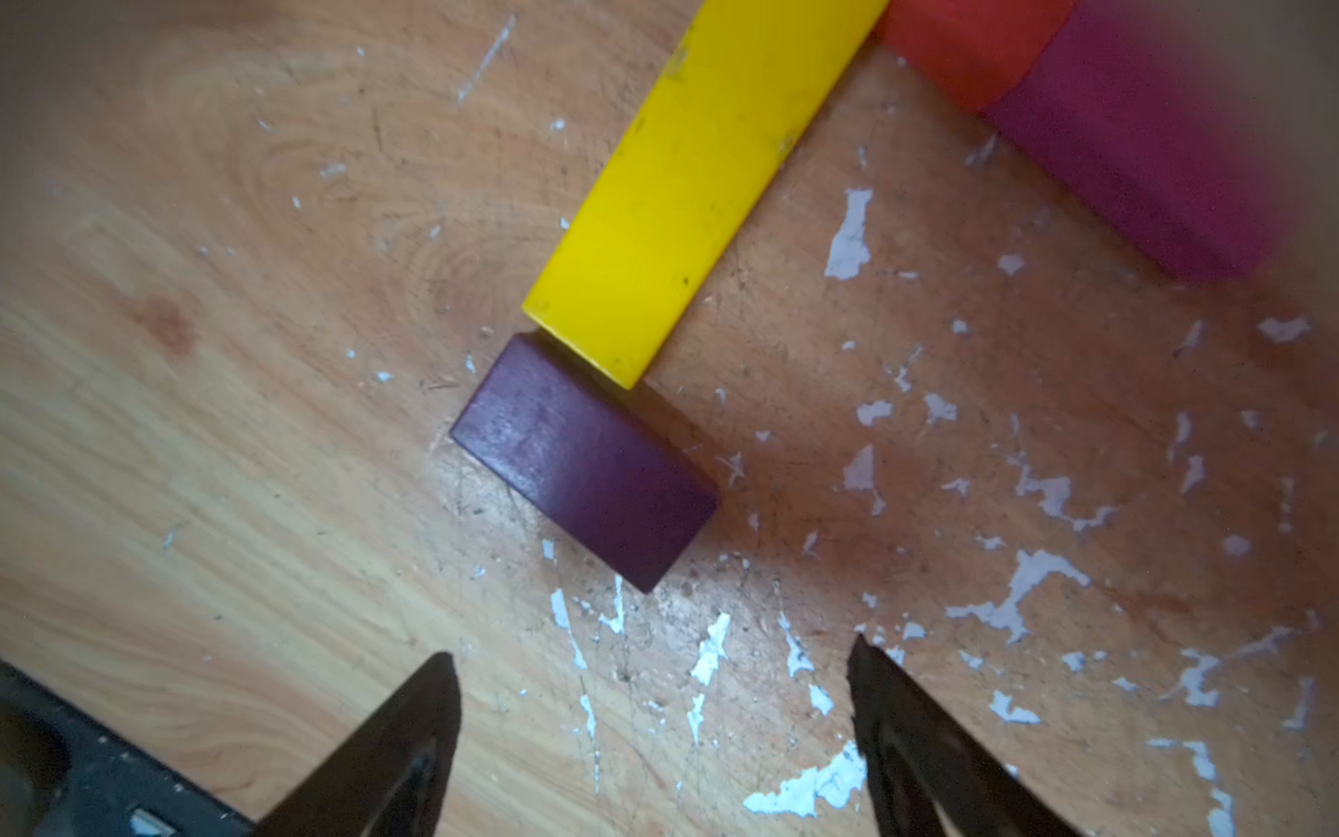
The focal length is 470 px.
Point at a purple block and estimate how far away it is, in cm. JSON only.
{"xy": [586, 462], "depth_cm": 11.0}
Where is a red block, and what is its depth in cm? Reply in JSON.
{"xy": [964, 44], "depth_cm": 9.3}
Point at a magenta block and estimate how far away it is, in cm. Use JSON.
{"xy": [1146, 146], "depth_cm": 9.3}
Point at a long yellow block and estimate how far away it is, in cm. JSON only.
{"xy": [687, 180], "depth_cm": 10.0}
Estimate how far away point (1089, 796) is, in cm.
13.1
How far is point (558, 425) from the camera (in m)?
0.109
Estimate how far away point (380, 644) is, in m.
0.135
